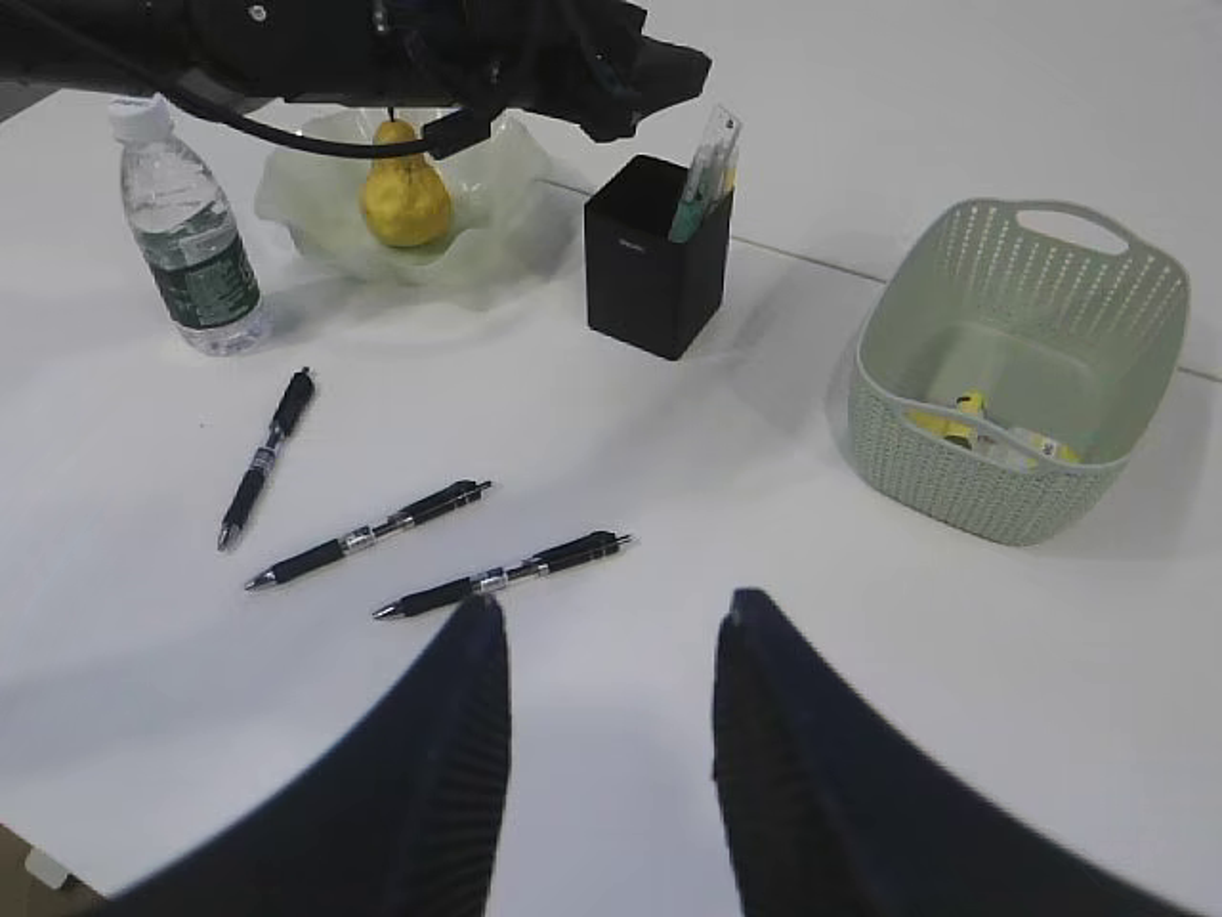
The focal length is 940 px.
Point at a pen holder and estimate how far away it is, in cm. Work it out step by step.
Location: (655, 287)
Opposite edges: (643, 349), (664, 161)
Apparent size = √((664 - 643)² + (349 - 161)²) = 189 px
Actual size ≈ 12.6 cm
Distance = focal length · actual size / apparent size = 940 · 12.6 / 189 = 62.7 cm
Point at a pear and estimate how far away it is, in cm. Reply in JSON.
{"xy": [405, 199], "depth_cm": 69.1}
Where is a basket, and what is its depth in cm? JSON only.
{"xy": [1062, 329], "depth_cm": 63.1}
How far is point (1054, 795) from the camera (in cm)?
44.4
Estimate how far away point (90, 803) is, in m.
0.45
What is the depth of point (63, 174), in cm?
81.2
